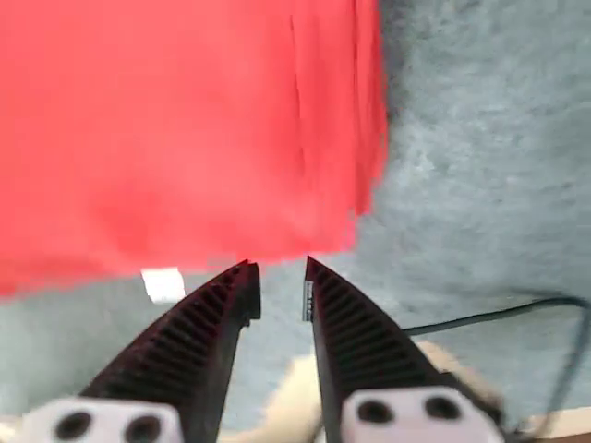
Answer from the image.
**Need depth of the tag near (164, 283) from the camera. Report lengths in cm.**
Maybe 20.1 centimetres.

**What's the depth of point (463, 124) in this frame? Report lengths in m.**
It's 0.158 metres away.

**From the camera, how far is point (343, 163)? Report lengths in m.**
Around 0.166 metres.

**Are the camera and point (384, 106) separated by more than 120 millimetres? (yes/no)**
Yes.

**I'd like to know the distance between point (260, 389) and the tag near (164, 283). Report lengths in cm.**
~9.0 centimetres

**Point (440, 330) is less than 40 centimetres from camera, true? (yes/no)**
Yes.

